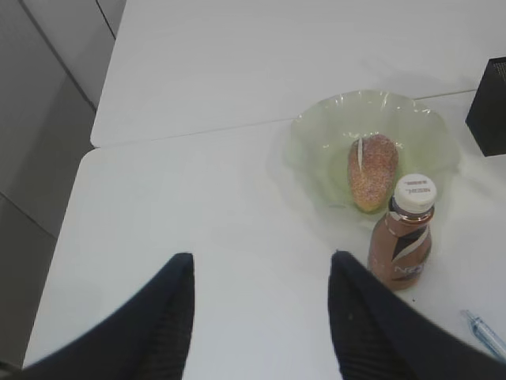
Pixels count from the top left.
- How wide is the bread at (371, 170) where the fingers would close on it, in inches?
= 2.2
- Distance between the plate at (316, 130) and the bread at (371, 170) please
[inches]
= 4.8
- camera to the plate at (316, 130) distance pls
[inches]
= 22.3
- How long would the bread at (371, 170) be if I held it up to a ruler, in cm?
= 10.3
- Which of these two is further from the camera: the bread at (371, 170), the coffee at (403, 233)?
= bread
